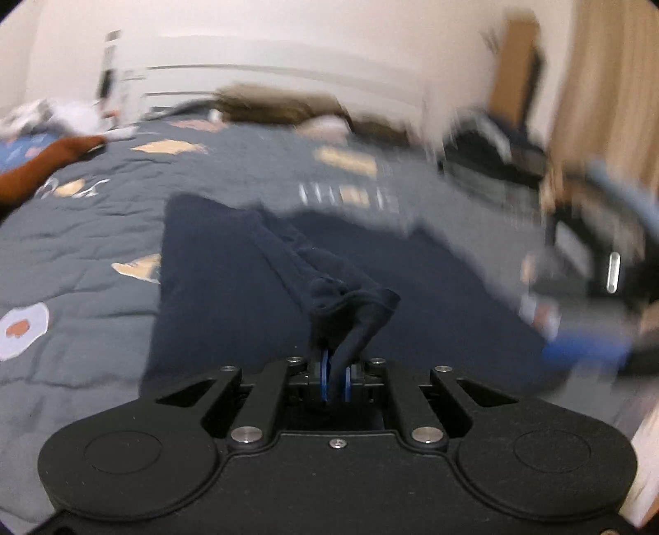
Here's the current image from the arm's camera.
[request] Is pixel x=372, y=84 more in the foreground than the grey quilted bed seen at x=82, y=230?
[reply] No
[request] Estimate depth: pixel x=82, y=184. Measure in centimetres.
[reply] 40.1
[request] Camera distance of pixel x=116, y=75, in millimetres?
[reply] 1192
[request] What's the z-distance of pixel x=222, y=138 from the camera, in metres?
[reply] 0.915
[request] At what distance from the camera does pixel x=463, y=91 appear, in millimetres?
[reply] 1761
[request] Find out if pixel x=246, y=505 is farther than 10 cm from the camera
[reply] No
